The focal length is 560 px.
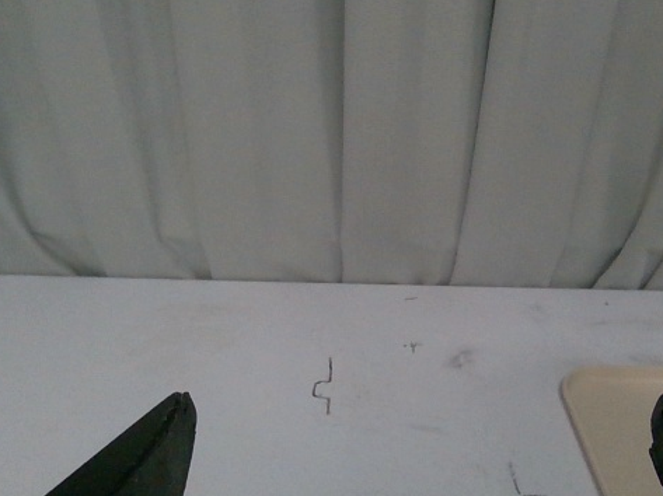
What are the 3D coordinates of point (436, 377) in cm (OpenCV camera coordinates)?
(9.4, 11.6, 49.0)

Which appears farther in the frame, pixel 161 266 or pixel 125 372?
pixel 161 266

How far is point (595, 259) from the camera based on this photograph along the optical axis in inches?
23.34

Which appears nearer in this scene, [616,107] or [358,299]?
[616,107]

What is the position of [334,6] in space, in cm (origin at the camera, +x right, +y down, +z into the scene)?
(0.3, -19.6, 46.5)

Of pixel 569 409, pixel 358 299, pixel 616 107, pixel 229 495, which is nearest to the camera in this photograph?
pixel 229 495

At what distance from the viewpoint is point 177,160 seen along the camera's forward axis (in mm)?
548

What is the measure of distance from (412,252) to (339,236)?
0.079 metres

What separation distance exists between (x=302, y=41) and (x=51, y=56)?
0.212 meters

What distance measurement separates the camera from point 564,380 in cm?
47.3

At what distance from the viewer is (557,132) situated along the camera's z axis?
19.69 inches

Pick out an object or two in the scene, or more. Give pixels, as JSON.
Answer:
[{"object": "plate", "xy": [623, 426]}]

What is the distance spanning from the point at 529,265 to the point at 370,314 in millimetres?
180

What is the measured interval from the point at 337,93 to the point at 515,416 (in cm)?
31.5

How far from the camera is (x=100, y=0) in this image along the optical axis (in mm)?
465

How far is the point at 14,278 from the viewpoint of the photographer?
66.0 cm

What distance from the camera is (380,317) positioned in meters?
0.573

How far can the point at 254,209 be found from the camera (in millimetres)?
567
